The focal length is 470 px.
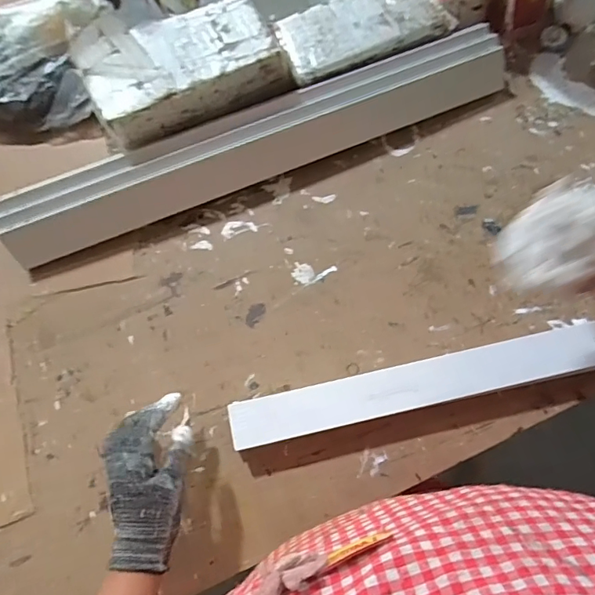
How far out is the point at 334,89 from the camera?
62.7 cm

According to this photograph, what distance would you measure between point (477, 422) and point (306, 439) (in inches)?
7.94

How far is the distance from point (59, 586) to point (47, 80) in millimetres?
612

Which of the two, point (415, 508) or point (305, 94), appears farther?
point (305, 94)

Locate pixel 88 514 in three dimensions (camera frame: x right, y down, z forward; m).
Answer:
(-0.226, 0.241, 0.534)

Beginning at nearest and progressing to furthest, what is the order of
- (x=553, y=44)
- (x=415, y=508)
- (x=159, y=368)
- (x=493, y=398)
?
(x=415, y=508), (x=493, y=398), (x=159, y=368), (x=553, y=44)

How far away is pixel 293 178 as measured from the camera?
0.645 metres

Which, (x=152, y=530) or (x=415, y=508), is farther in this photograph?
(x=152, y=530)

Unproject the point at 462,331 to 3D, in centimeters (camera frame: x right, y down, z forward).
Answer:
(20.1, 4.2, 55.2)

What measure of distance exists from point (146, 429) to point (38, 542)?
20.7cm

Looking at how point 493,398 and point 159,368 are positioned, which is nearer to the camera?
point 493,398

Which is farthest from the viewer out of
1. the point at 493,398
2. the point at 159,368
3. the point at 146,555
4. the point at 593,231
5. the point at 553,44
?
the point at 553,44

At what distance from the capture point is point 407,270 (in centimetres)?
58.4

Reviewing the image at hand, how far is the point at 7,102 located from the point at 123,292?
0.949 ft

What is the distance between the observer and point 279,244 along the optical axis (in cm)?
61.7

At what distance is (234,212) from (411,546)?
1.661ft

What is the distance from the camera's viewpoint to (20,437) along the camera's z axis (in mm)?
564

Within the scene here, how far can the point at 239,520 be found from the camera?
1.676 ft

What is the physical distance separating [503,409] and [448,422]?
0.222 feet

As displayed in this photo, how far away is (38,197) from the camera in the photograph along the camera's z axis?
62.1 cm

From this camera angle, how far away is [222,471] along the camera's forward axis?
529mm

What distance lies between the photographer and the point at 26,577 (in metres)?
0.522

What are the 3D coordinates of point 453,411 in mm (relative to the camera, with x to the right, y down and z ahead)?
(182, 132, 521)
